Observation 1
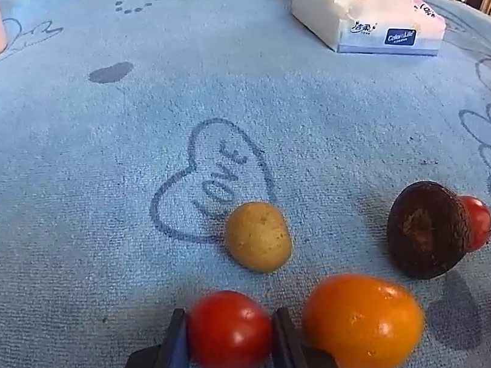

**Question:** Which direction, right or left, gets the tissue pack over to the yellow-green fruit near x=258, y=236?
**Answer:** left

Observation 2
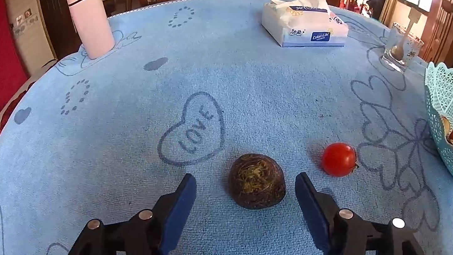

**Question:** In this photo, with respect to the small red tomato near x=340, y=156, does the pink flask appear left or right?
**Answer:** left

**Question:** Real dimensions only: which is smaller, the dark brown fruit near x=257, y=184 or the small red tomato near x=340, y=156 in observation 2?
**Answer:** the small red tomato

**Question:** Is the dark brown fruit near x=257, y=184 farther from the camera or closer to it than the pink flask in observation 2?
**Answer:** closer

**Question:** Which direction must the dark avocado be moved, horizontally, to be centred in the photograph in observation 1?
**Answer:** left

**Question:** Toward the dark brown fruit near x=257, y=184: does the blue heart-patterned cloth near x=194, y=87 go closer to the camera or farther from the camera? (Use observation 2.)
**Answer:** closer

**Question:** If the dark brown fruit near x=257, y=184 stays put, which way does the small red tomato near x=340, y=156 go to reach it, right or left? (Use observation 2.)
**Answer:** left

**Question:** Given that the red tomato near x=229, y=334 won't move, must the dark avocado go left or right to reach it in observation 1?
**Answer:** left

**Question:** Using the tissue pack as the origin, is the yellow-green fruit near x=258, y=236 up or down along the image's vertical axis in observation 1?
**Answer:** down

